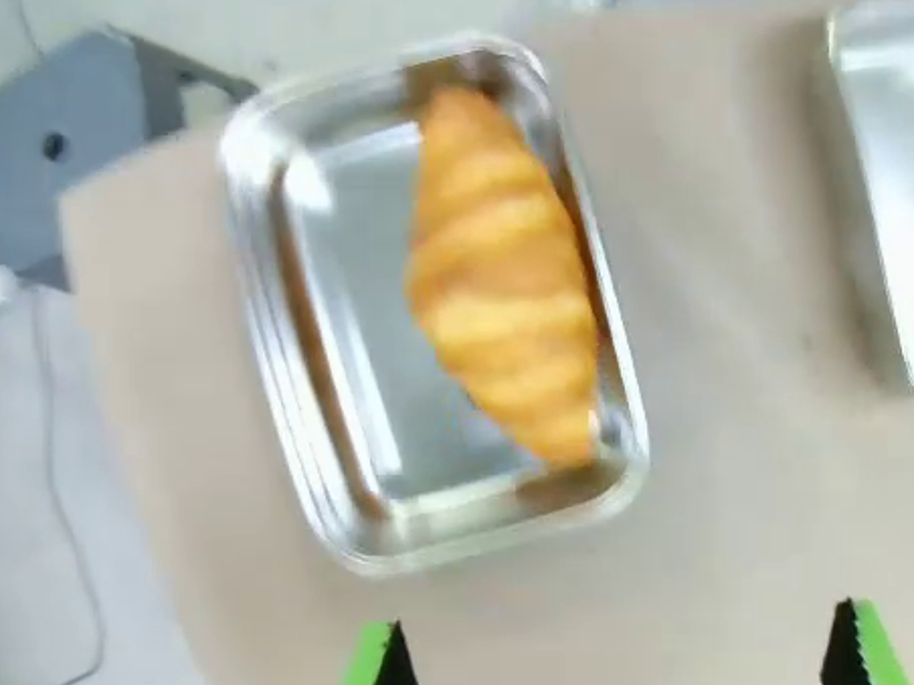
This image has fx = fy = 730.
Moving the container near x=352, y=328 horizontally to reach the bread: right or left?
right
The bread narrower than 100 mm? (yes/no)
yes
